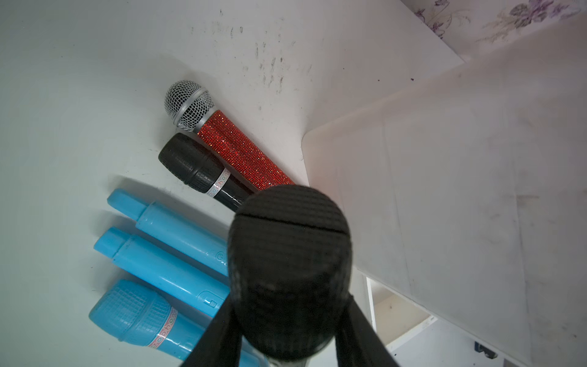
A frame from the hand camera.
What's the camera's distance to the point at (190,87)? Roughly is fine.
The point at (190,87) has a depth from the camera of 8 inches.
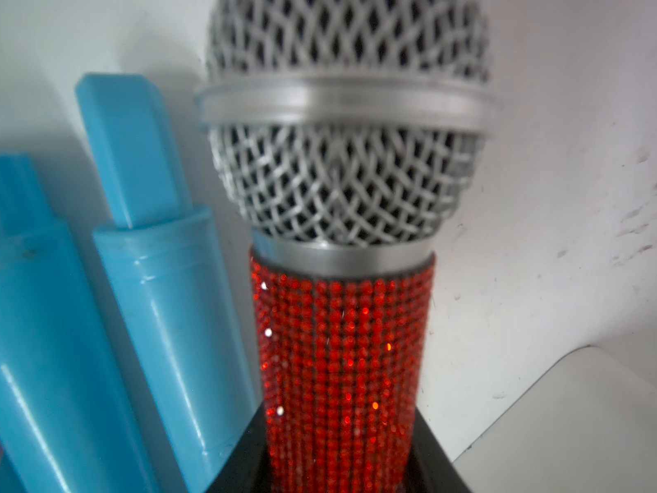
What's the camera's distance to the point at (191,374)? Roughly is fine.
The point at (191,374) has a depth from the camera of 4 inches.
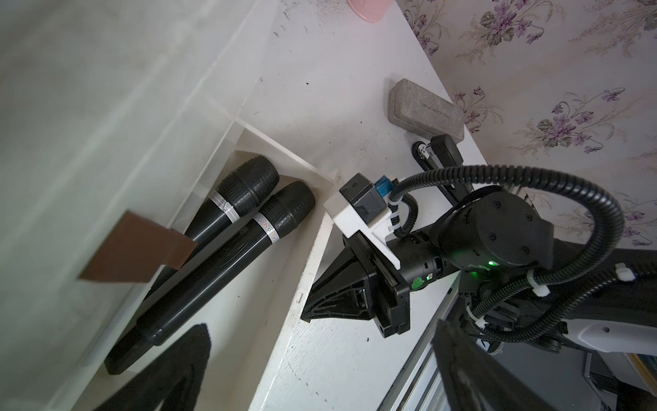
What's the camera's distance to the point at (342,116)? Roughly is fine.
The point at (342,116) has a depth from the camera of 15 inches.
